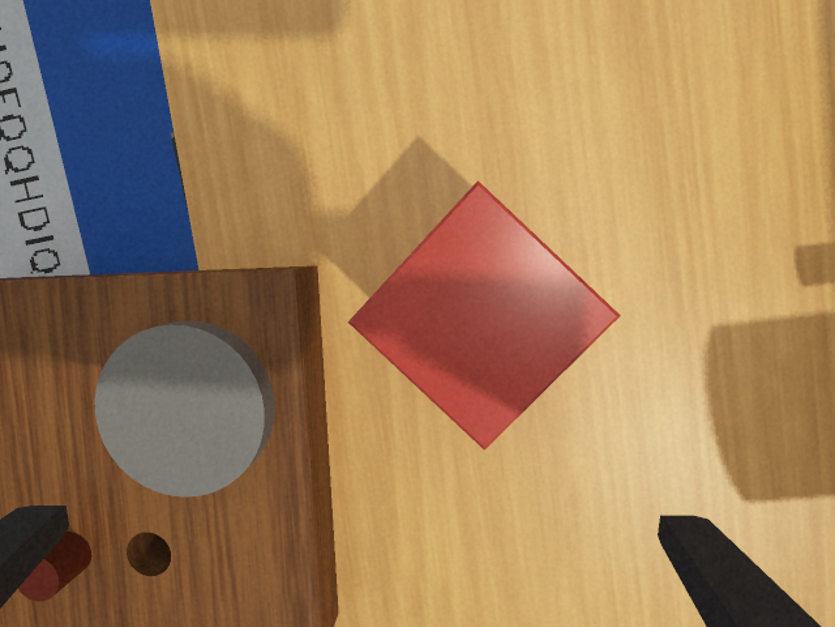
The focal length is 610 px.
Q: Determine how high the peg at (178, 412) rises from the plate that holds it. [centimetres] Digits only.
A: 0.7
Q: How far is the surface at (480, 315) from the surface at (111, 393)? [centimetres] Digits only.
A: 8.4
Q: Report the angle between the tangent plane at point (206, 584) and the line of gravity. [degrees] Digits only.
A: 90
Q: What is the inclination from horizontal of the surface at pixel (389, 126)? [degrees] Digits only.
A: 0
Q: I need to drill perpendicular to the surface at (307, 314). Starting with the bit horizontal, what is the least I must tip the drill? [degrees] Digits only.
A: 0
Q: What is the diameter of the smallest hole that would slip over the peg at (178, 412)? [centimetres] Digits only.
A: 3.9
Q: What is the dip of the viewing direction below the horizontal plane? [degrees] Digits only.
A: 81
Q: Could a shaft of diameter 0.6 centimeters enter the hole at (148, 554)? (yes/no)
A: yes
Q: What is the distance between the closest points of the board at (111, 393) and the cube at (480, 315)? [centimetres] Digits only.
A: 1.4
